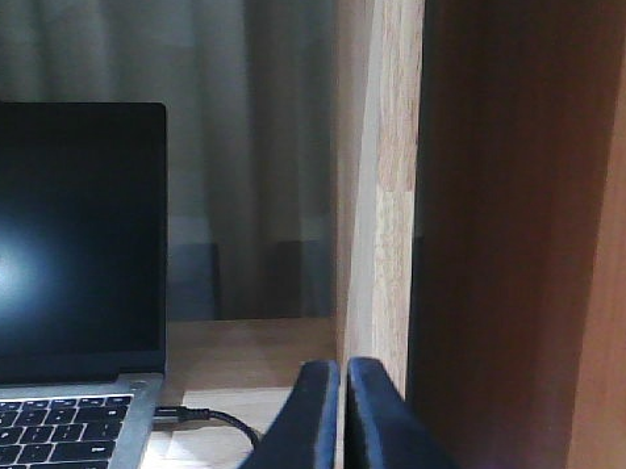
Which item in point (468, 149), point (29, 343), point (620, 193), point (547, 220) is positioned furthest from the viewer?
point (468, 149)

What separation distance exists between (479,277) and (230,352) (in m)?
0.224

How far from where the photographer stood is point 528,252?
452 mm

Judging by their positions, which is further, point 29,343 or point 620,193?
point 29,343

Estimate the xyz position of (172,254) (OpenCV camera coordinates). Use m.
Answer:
(-0.156, 0.022, 0.735)

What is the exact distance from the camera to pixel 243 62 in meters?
0.701

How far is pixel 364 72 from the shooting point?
30.5cm

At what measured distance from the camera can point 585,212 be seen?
1.240 ft

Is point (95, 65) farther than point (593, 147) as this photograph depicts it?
Yes

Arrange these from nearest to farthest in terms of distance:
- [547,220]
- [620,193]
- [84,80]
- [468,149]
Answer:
[620,193] → [547,220] → [468,149] → [84,80]

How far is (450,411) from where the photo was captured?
0.635 meters

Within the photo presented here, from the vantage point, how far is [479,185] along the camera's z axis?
0.547 metres

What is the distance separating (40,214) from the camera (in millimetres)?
517

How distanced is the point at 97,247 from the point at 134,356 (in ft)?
0.296

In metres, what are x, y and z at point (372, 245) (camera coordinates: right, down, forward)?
(0.028, 0.005, 0.302)

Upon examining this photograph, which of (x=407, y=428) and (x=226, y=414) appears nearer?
(x=407, y=428)

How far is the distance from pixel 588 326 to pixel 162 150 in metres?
0.352

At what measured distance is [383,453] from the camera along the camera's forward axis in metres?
0.083

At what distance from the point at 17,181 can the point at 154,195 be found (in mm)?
103

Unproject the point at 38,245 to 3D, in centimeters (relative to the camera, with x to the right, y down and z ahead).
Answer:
(-21.1, 0.8, 51.3)

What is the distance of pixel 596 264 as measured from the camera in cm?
34.9

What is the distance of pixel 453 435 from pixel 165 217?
33.9cm
